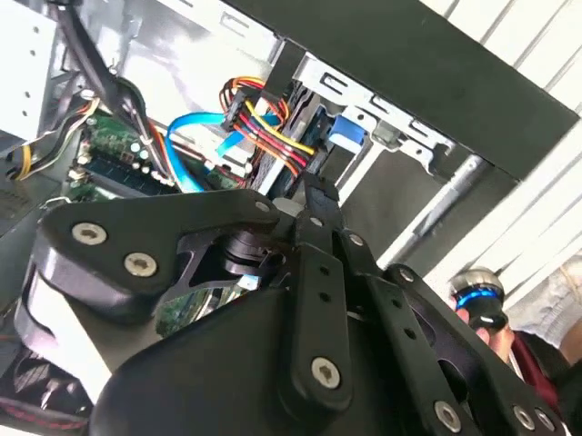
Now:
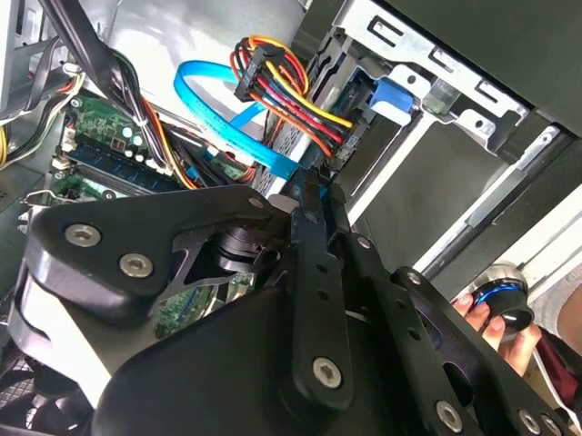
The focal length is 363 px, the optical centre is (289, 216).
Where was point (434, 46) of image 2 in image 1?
[373, 94]
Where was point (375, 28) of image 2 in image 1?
[325, 81]
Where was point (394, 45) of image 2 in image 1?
[341, 94]
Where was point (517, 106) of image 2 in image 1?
[445, 140]
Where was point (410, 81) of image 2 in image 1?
[360, 118]
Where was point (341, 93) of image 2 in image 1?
[308, 125]
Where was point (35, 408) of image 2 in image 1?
[49, 391]
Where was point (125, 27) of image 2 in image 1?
[136, 56]
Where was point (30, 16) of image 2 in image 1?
[56, 49]
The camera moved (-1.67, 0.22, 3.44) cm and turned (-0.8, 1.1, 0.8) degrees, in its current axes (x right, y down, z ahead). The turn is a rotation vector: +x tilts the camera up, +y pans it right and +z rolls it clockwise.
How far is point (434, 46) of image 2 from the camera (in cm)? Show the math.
In image 1: (373, 94)
Lens distortion: small
With the camera's turn undone = (373, 94) rotated by (0.8, -1.1, -0.8) degrees = (364, 88)
Parallax in x = 364 - 434 = -70 px
Pixels from centre = 364 - 289 = 75 px
Depth = (focal length * move right - pixels from centre * move ahead) / parallax = (363 * (-1.67) - 75 * 3.44) / (-70) = (-606.21 - 258) / (-70) = -864.21 / (-70) = 12.3 cm
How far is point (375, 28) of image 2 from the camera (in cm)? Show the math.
In image 1: (325, 81)
Lens distortion: small
With the camera's turn undone = (325, 81) rotated by (0.8, -1.1, -0.8) degrees = (316, 75)
Parallax in x = 316 - 375 = -59 px
Pixels from centre = 316 - 289 = 27 px
Depth = (focal length * move right - pixels from centre * move ahead) / parallax = (363 * (-1.67) - 27 * 3.44) / (-59) = (-606.21 - 92.88) / (-59) = -699.09 / (-59) = 11.8 cm
